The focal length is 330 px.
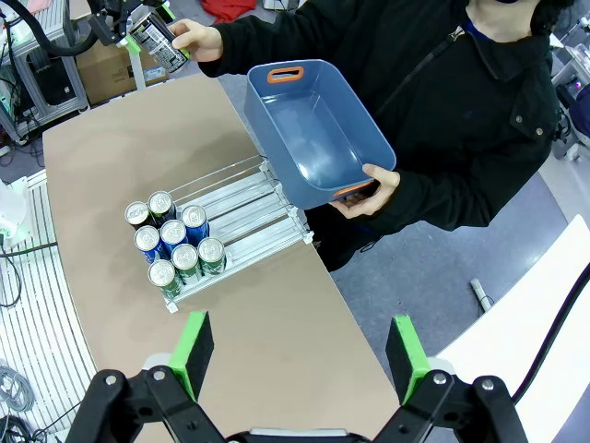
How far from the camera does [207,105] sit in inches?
36.39

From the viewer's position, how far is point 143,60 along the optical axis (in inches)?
68.15

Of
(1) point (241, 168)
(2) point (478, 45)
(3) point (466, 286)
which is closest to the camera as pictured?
(2) point (478, 45)

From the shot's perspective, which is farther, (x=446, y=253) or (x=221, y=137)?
(x=446, y=253)

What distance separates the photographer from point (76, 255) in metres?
0.69

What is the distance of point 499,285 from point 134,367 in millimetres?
2196

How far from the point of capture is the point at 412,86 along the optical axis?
1.885 ft

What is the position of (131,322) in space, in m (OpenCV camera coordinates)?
(-0.366, 0.206, 0.666)

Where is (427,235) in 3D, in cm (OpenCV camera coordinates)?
(84.2, 3.1, 196.8)

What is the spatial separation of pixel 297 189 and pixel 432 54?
36.3 centimetres

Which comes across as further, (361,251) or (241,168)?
(361,251)

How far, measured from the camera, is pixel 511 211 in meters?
2.21

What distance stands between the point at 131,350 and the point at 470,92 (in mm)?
872

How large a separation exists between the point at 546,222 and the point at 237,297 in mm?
2801

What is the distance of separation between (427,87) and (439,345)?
1609 millimetres

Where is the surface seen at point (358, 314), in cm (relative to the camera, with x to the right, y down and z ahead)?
(34.5, 44.5, 170.8)

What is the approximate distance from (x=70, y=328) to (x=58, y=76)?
5.870ft

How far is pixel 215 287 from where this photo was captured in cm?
73.3

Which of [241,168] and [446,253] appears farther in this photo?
[446,253]

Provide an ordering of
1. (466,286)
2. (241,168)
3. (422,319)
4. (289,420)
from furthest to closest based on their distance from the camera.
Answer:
1. (466,286)
2. (422,319)
3. (241,168)
4. (289,420)

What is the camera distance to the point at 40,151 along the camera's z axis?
1.63m

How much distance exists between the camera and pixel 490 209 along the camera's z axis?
2.054 feet

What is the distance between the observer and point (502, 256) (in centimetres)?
204.0
